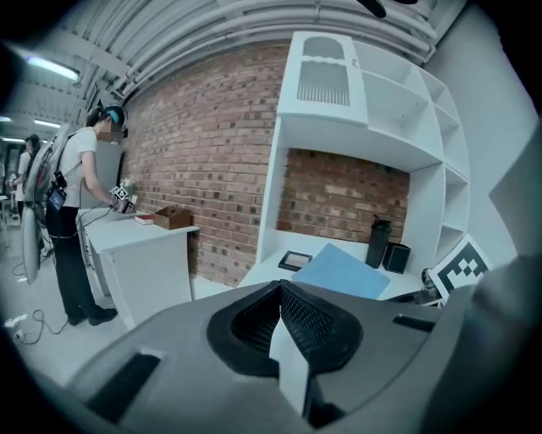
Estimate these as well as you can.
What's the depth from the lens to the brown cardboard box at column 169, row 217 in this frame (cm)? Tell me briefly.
Roughly 60.2 centimetres from the viewpoint.
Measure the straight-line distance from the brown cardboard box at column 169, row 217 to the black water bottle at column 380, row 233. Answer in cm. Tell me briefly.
Somewhere around 104.0 centimetres.
